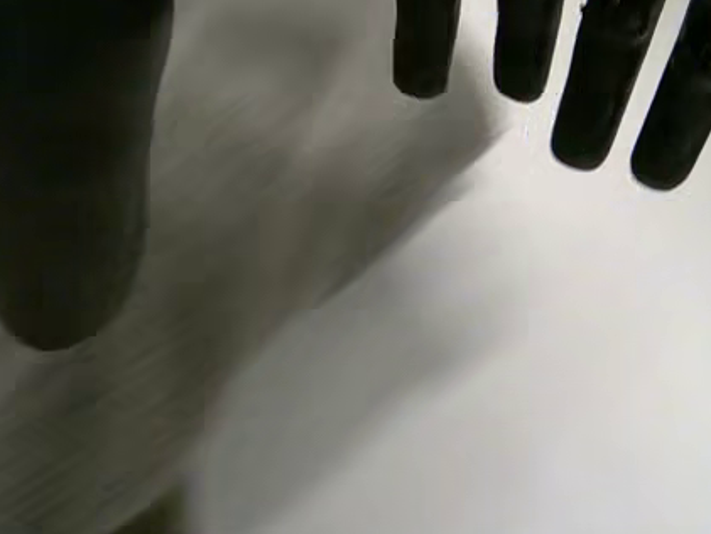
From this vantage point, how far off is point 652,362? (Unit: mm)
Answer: 302 mm.
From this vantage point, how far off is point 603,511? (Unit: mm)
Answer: 253 mm.
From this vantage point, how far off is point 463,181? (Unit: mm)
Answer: 304 mm.
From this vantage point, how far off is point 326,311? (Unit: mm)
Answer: 241 mm.
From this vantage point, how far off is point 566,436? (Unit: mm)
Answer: 260 mm.
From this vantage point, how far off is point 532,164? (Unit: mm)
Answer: 333 mm.
